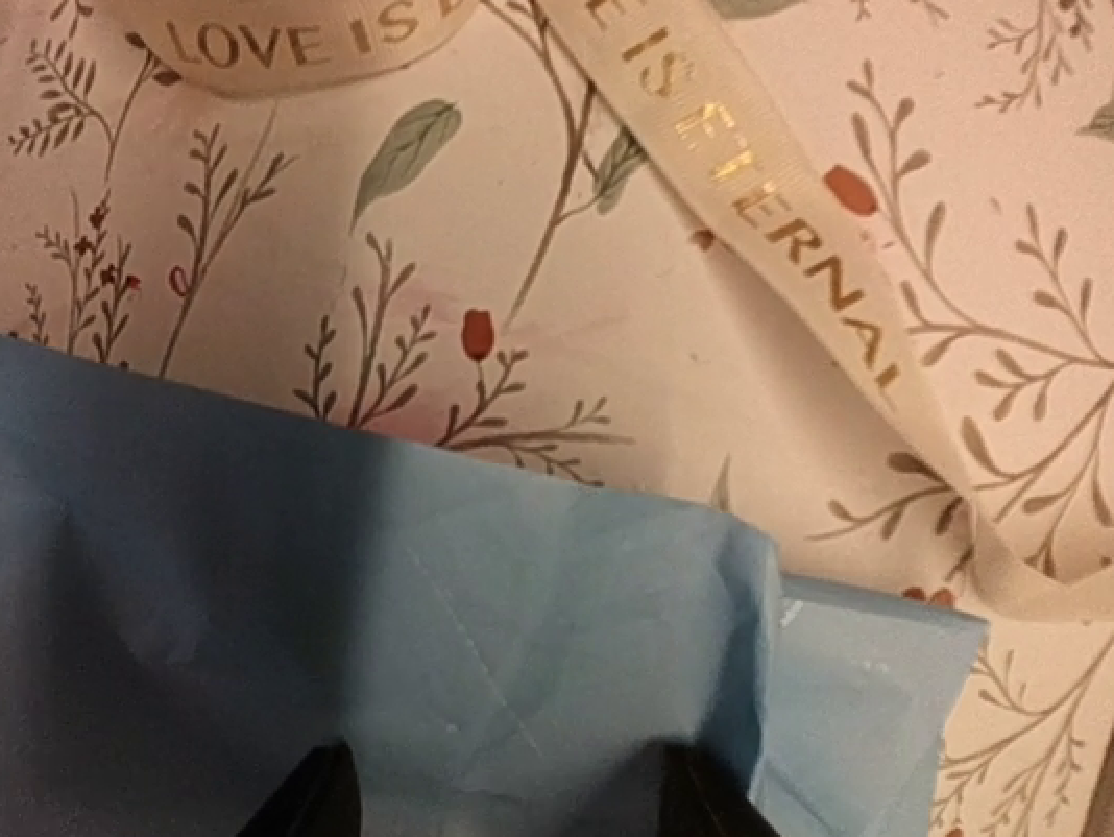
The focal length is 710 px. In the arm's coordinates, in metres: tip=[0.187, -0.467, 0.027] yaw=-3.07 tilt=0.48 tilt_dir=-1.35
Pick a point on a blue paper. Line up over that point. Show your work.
Blue paper: at (128, 591)
Going straight down, the gripper lands at: (507, 780)
Offset right in the image ≈ -0.063 m
Offset up in the image ≈ 0.025 m
Image right, in the arm's axes = (cos(yaw), sin(yaw)) = (cos(-3.07), sin(-3.07)) = (-0.997, -0.072)
Image up, in the arm's axes = (-sin(yaw), cos(yaw)) = (0.072, -0.997)
Move = offset right · image right + offset up · image up = -0.063 · (-0.997, -0.072) + 0.025 · (0.072, -0.997) = (0.065, -0.020) m
Target = tip + move = (0.187, -0.467) + (0.065, -0.020) = (0.252, -0.487) m
Distance to move = √(0.065² + (-0.020)²) = 0.068 m
Lined up before moving (within 0.02 m)? 0.068 ≥ 0.02, so no
